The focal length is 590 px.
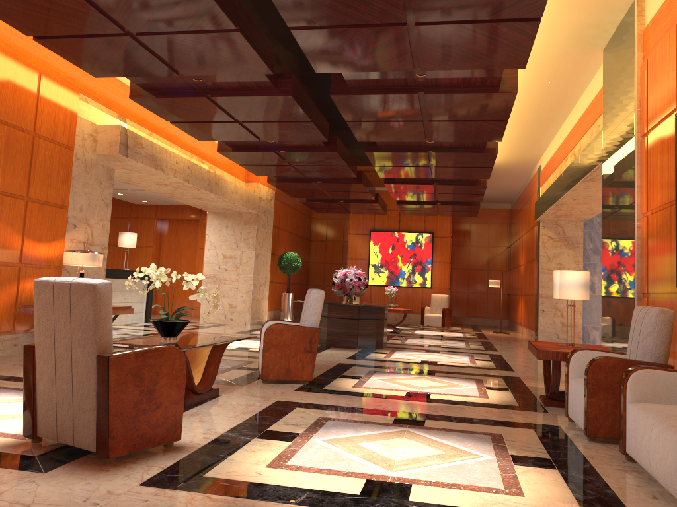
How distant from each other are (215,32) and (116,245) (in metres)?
12.4

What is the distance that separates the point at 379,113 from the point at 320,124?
51.2 inches

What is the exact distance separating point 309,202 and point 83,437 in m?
13.1

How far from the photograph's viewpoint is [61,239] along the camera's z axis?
7.71 m

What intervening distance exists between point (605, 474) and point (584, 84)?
22.2 feet

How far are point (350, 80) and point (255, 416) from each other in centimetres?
399

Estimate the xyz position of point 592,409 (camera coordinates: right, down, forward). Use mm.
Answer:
(1774, 1254, 4088)

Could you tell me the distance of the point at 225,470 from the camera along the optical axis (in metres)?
3.07

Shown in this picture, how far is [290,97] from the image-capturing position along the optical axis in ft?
23.5

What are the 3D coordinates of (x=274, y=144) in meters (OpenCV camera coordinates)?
(-1.10, -1.46, 10.04)

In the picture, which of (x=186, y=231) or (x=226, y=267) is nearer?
(x=226, y=267)

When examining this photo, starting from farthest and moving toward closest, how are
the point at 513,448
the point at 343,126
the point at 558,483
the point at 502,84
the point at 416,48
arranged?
the point at 343,126 → the point at 502,84 → the point at 416,48 → the point at 513,448 → the point at 558,483

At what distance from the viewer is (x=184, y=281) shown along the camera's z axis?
4758 millimetres

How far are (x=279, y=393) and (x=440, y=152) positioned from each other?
18.2 ft

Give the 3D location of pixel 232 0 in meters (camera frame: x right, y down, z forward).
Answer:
(-0.94, -2.04, 5.19)

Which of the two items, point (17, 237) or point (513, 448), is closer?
point (513, 448)

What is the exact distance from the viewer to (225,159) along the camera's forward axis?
43.2 feet

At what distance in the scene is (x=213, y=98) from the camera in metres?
7.35

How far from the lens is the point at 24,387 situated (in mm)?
3359

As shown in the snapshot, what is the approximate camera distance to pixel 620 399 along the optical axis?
3.71 meters

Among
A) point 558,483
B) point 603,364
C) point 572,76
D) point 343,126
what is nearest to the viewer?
point 558,483

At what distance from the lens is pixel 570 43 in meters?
7.34

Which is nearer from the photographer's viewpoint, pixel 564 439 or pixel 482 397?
pixel 564 439
